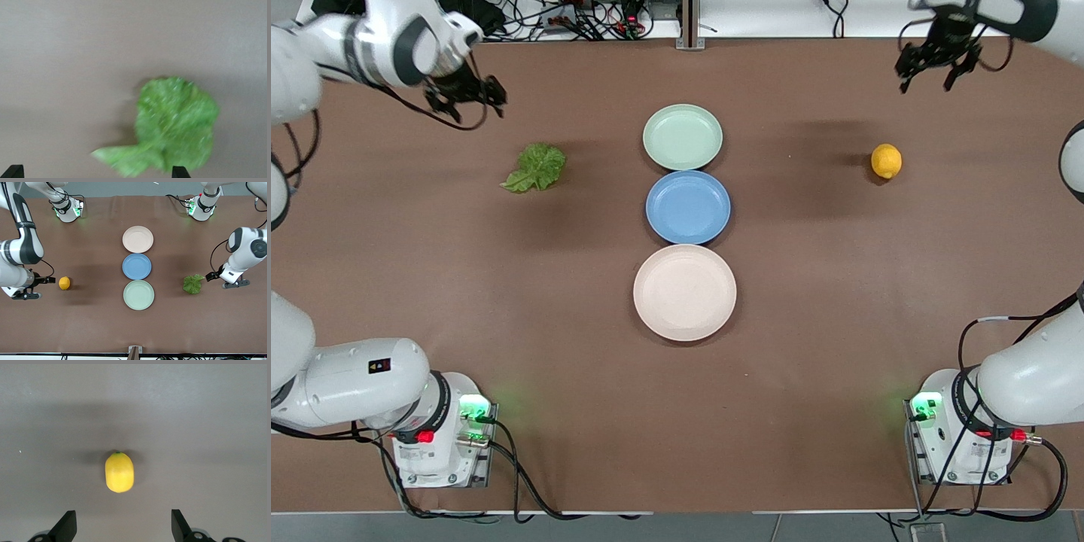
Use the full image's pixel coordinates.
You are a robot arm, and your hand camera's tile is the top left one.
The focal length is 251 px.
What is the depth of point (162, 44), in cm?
32.0
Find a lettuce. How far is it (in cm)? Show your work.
Location: (173, 124)
Endpoints: (134, 177), (200, 89)
Size in pixels = sqrt((200 - 134)^2 + (177 - 89)^2) = 110 px
Real size: about 14.7 cm
Distance from the camera = focal length * real size / size in pixels = 251 * 14.7 / 110 = 33.5 cm
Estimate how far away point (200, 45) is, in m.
0.320
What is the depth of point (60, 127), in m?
0.332
